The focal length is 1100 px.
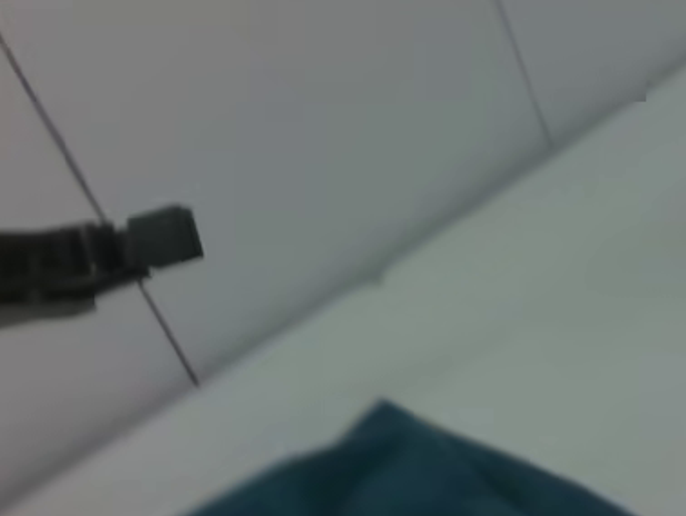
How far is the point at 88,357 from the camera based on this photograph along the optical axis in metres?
0.802

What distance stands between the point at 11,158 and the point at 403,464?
1.164 ft

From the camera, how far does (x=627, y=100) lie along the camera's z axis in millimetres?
1028

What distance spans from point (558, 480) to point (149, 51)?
445 millimetres

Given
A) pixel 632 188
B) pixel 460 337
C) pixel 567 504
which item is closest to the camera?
pixel 567 504

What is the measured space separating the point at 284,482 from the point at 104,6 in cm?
36.1

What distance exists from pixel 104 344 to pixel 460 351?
269mm

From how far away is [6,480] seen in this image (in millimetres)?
787

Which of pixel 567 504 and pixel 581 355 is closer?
pixel 567 504

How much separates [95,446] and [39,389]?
6.1 cm

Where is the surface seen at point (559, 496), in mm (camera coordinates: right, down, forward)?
(100, 111, 500)

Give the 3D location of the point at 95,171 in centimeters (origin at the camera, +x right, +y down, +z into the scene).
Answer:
(-17.1, -5.9, 78.7)

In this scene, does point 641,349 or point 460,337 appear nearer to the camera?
point 641,349

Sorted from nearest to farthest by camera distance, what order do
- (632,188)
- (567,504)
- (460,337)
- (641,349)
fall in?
(567,504)
(641,349)
(460,337)
(632,188)

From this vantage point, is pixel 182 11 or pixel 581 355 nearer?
pixel 581 355

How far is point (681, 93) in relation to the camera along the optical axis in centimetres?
97.9

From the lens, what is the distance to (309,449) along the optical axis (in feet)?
2.185

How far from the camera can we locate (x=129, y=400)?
822 millimetres

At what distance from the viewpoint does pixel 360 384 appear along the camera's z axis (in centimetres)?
71.7

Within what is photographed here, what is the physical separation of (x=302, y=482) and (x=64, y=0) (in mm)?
371

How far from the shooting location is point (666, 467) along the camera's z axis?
0.493m

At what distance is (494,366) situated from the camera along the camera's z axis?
2.159ft

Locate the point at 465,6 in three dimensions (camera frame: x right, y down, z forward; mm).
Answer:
(102, -209, 923)
